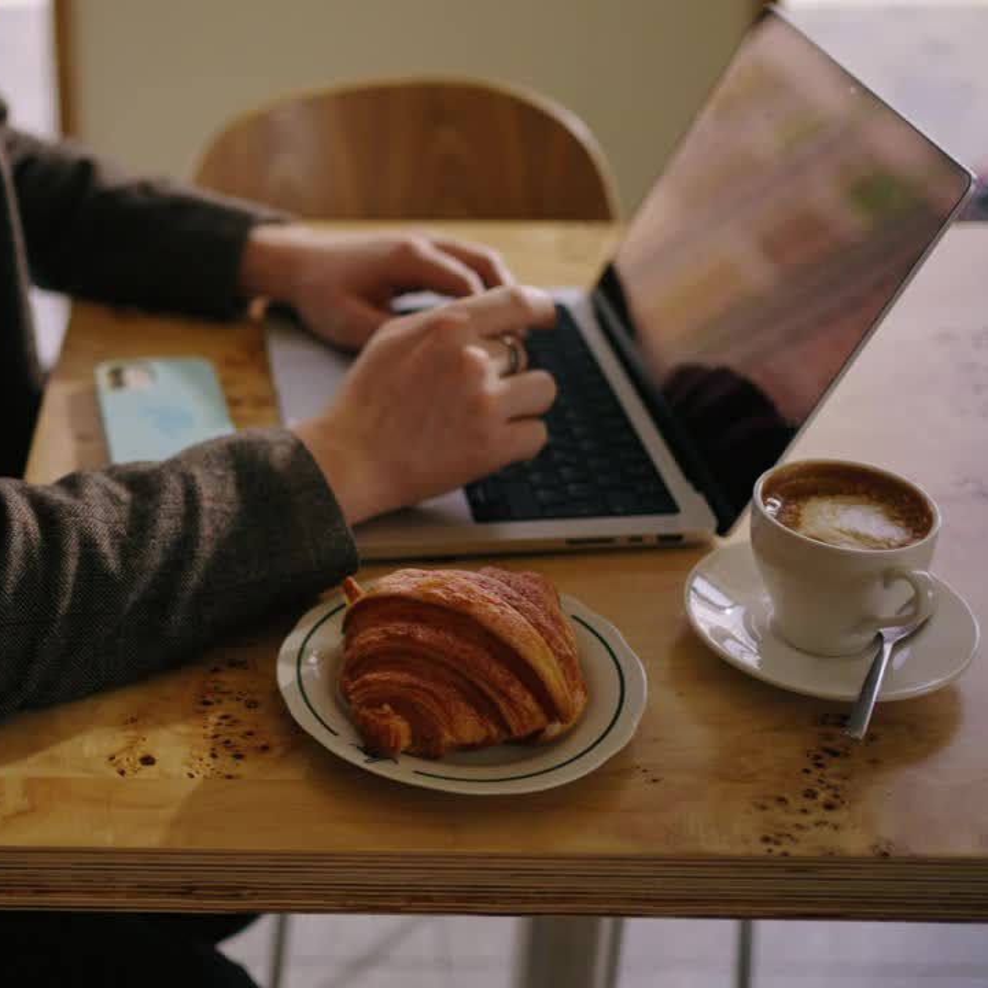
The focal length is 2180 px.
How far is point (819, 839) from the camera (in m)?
1.012
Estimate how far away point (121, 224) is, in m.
1.617
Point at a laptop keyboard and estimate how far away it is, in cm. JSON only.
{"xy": [575, 449], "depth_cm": 132.4}
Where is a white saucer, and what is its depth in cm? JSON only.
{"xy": [791, 668], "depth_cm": 110.4}
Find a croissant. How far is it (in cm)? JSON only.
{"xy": [459, 662], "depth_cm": 105.0}
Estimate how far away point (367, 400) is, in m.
1.245
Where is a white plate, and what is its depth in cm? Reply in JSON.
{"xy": [486, 763], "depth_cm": 105.3}
